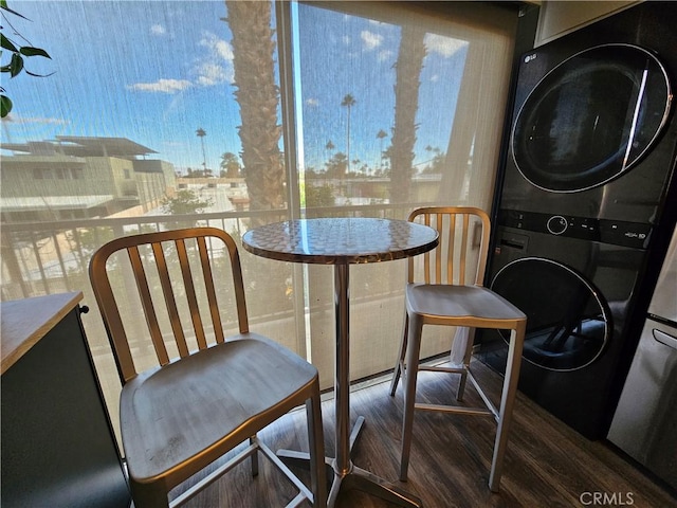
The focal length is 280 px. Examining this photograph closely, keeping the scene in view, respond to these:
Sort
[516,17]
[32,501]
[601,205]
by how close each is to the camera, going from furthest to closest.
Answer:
[516,17], [601,205], [32,501]

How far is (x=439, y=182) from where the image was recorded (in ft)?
5.48

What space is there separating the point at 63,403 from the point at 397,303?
148 cm

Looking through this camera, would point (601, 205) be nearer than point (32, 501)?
No

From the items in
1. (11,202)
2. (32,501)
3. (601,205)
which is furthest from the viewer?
(601,205)

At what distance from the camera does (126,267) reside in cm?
123

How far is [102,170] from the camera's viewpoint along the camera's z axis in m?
1.10

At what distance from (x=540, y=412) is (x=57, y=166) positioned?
254 cm

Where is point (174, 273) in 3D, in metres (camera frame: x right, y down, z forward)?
(-0.75, 0.09, 1.29)

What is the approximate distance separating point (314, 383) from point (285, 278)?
77 centimetres

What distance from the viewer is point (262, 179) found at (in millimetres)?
1339

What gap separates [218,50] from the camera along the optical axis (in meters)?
1.15

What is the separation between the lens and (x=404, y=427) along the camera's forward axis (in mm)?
1146

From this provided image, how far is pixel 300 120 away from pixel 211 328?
111 cm

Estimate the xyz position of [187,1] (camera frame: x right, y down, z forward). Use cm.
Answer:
(-58, -97, 109)

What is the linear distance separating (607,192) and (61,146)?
2186 mm

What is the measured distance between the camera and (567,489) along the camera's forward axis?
1206 mm

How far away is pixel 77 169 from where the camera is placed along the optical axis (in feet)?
3.50

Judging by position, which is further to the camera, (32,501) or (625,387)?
(625,387)

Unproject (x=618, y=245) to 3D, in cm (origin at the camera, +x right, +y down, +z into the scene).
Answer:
(119, -4, 121)

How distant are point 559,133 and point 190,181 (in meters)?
1.75

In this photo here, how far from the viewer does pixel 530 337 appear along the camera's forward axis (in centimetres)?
160
